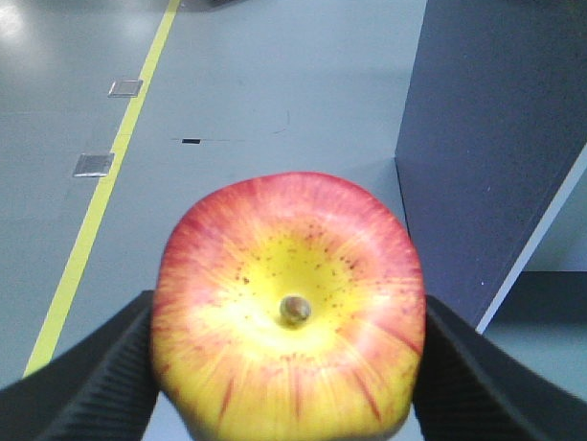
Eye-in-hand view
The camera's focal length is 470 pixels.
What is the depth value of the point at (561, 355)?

The point at (561, 355) sits 46.2 inches from the camera.

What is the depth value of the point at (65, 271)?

The point at (65, 271) sits 53.3 inches from the camera.

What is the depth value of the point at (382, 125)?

The point at (382, 125) sits 68.3 inches from the camera.

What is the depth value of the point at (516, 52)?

The point at (516, 52) sits 28.4 inches from the camera.

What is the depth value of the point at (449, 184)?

The point at (449, 184) sits 40.9 inches from the camera.

